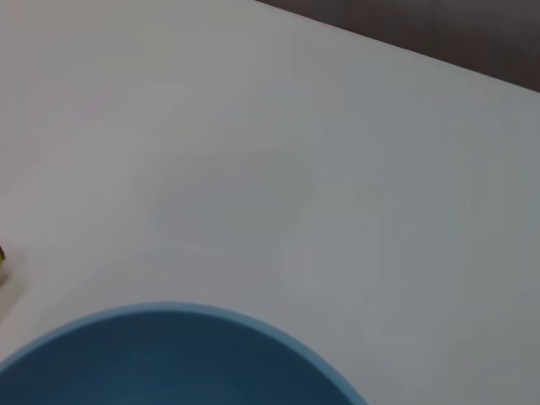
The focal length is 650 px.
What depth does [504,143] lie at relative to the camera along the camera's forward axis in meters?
0.437

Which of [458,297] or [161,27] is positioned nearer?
[458,297]

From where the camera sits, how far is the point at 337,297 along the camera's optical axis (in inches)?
13.78

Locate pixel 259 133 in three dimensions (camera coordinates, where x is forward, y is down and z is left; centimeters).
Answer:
(43.7, -4.6, 0.7)

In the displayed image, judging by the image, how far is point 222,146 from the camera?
428 mm

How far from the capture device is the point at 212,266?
14.21 inches

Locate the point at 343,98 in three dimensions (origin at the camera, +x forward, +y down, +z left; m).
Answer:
(0.465, -0.073, -0.052)

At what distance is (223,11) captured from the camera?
535 millimetres

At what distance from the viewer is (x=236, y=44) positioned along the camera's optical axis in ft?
1.657

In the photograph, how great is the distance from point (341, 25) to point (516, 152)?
20.4 cm

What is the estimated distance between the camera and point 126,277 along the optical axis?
1.163 ft

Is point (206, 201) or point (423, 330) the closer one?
point (423, 330)

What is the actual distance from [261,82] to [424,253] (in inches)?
7.09

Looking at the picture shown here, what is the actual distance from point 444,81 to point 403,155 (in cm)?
8.6

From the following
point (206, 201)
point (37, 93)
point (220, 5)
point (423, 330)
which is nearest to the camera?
point (423, 330)

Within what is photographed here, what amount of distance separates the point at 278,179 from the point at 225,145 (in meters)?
0.046

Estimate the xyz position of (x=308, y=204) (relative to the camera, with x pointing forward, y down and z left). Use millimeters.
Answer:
(395, 1, -24)

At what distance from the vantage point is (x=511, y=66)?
1.668 ft

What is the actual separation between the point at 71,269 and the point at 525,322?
0.242 meters

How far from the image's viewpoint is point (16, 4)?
1.753 ft

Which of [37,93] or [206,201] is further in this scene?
[37,93]

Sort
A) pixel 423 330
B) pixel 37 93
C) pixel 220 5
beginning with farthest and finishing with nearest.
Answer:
pixel 220 5 → pixel 37 93 → pixel 423 330

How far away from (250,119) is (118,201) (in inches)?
4.34
